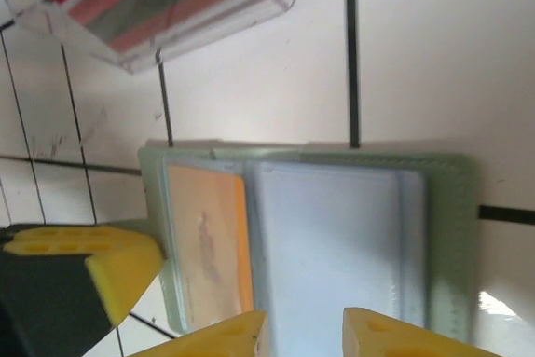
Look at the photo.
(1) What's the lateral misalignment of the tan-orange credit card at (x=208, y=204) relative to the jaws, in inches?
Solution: 1.6 inches left
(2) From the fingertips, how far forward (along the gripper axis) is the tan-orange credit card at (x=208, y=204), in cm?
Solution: 7.3 centimeters
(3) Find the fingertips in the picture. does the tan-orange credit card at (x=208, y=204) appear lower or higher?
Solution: higher
